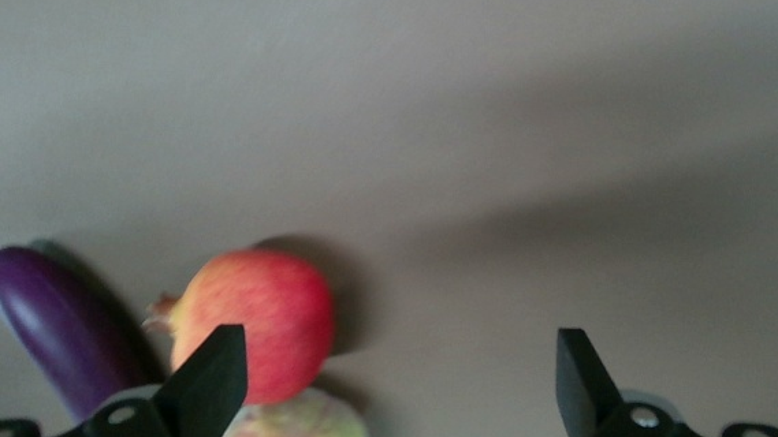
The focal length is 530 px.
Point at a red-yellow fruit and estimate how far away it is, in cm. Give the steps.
Position in the image: (271, 292)
Edges: (204, 267), (300, 389)
Size in pixels = sqrt((300 - 204)^2 + (389 - 267)^2) = 155 px
True size ≈ 7.3 cm
Depth = focal length * true size / size in pixels = 530 * 7.3 / 155 = 25.0 cm
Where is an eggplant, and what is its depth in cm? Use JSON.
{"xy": [77, 343], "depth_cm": 28.8}
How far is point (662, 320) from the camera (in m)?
0.280
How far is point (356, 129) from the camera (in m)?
0.280
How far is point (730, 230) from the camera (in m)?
0.267
